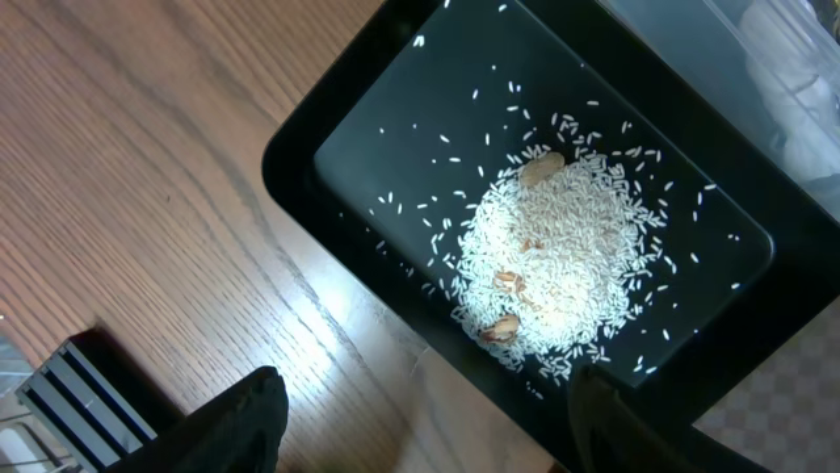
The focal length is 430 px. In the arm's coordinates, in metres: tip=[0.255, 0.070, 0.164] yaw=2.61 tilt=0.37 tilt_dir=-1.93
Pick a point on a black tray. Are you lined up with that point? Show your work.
Black tray: pixel (336, 162)
Going straight down, the gripper lands at: (440, 266)
Gap right in the picture ~ -0.066 m
Gap up in the picture ~ 0.065 m
Picture right, in the arm's axes = (cos(yaw), sin(yaw)) = (cos(2.61), sin(2.61)) = (-0.862, 0.507)
Picture up, in the arm's axes = (-sin(yaw), cos(yaw)) = (-0.507, -0.862)
Move = gap right * picture right + gap up * picture up = -0.066 * (-0.862, 0.507) + 0.065 * (-0.507, -0.862) = (0.024, -0.089) m
New position = tip + move = (0.255, 0.070) + (0.024, -0.089) = (0.279, -0.019) m
Length of the move = sqrt(0.024**2 + (-0.089)**2) = 0.092 m
Lined up (within 0.02 m)? 0.092 >= 0.02, so no
